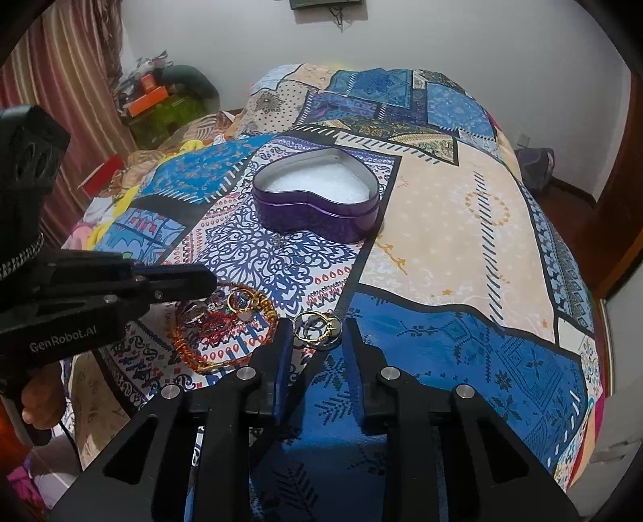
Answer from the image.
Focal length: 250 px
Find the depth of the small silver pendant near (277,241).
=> 192 millimetres.
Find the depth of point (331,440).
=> 79 millimetres.
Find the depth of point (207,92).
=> 1347 millimetres.
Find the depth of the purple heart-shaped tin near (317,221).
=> 181 millimetres.
